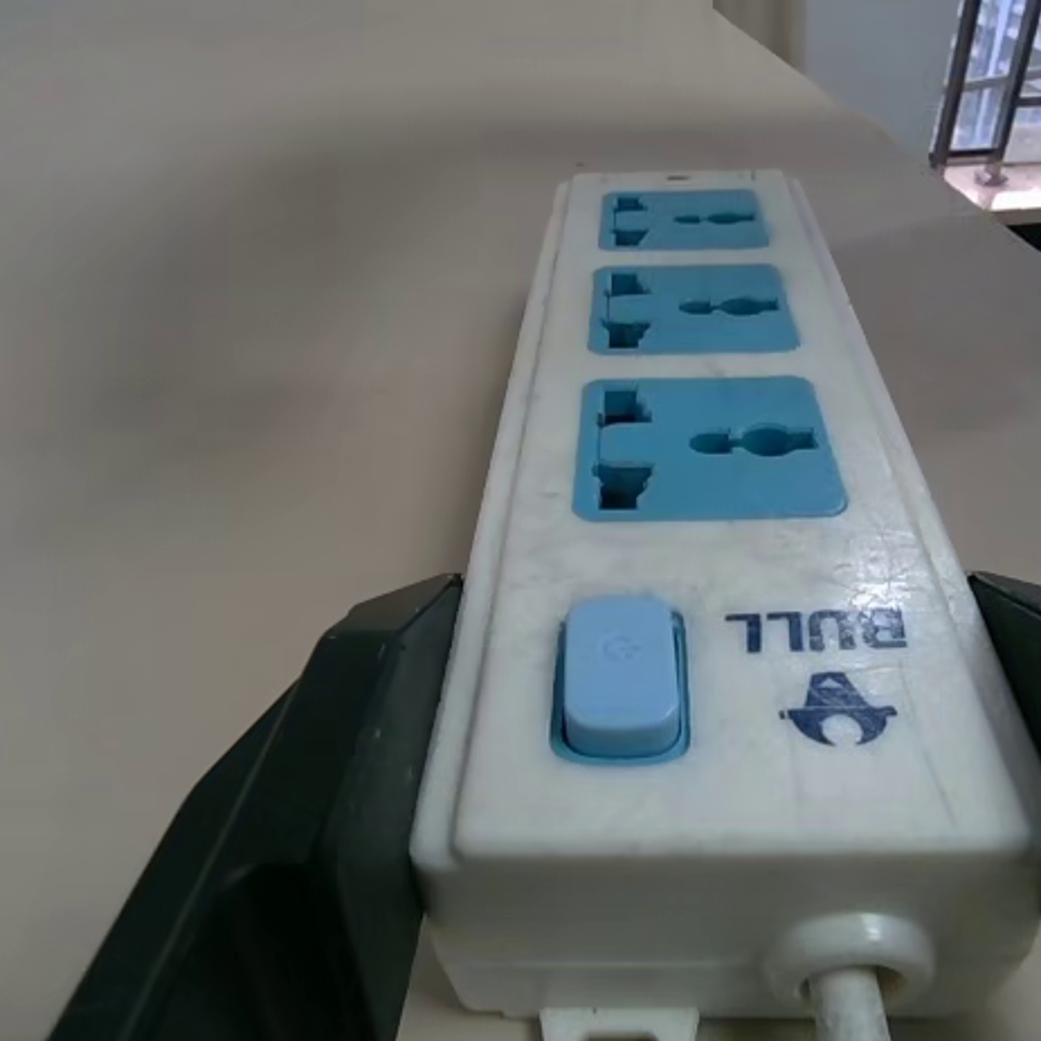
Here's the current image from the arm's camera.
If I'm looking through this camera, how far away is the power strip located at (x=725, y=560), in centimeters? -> ~10.0 centimeters
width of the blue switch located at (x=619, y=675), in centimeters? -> ~1.2 centimeters
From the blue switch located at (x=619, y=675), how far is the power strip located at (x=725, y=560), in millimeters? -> ~23 millimeters
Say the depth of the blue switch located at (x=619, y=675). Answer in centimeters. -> ~8.2 centimeters
